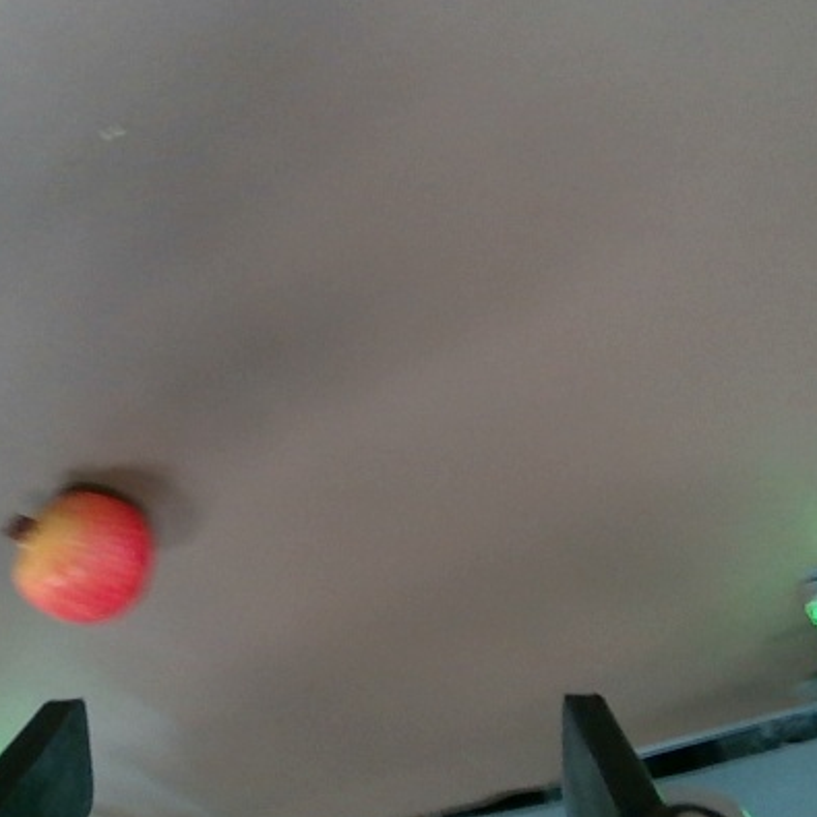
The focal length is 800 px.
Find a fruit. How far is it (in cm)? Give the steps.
Pixel: (87, 553)
Edge pixels: (20, 594), (145, 521)
Span in the image = sqrt((145 - 20)^2 + (594 - 521)^2) = 145 px
True span ≈ 8.0 cm
Distance = focal length * true span / span in the image = 800 * 8.0 / 145 = 44.1 cm
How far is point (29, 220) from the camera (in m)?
0.38
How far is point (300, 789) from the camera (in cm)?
79.0
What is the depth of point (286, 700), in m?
0.68
